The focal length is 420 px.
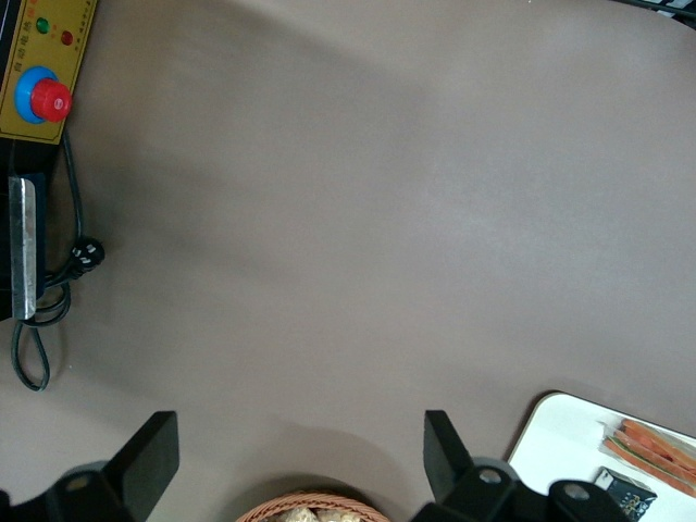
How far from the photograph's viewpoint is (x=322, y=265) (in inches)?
20.33

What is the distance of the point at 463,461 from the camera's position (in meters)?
0.105

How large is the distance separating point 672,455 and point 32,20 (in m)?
0.832

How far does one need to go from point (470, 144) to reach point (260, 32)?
0.887 feet

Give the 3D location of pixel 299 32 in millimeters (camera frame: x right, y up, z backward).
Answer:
(-58, 264, -471)

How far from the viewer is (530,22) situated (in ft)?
1.510

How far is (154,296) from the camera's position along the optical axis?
1.740 feet

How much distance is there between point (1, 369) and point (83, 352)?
8.6 centimetres

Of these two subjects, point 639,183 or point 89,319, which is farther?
point 89,319

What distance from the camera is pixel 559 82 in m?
0.471

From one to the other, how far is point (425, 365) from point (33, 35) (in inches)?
21.55

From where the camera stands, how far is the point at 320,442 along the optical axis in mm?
559

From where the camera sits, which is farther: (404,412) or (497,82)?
(404,412)

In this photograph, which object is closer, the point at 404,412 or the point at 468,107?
the point at 468,107

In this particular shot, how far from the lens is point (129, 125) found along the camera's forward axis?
1.617 ft

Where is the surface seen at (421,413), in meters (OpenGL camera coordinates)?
(0.094, -0.196, -0.560)

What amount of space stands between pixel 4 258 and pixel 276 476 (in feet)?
1.346

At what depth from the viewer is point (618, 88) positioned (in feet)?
1.543

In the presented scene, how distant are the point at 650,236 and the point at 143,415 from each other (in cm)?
69.2

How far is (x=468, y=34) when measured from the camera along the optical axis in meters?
0.465

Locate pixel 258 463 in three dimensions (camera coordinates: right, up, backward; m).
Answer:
(-0.126, -0.267, -0.569)
